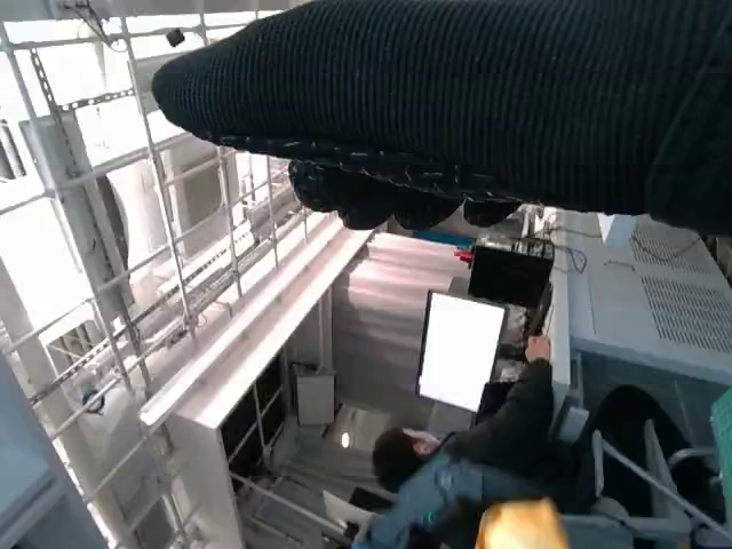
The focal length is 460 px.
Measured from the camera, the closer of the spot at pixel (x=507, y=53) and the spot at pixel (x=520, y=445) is the spot at pixel (x=507, y=53).
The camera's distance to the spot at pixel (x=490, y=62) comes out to 58 mm.
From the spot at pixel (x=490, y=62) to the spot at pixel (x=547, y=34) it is 7 mm.
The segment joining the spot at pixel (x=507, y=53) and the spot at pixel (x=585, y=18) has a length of 9 mm.
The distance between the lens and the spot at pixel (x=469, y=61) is 59 mm.
